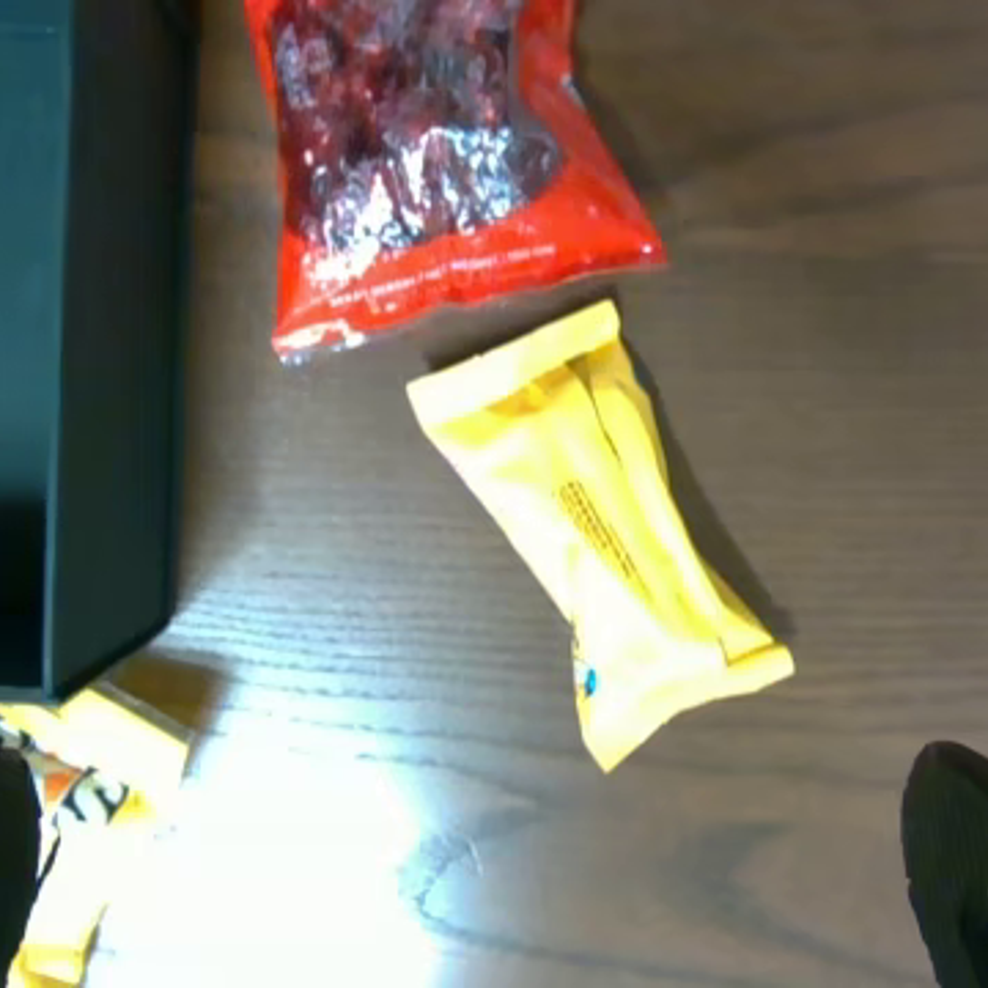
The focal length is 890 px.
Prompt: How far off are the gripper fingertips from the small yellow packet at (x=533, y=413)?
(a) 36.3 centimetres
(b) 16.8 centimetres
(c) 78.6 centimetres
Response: b

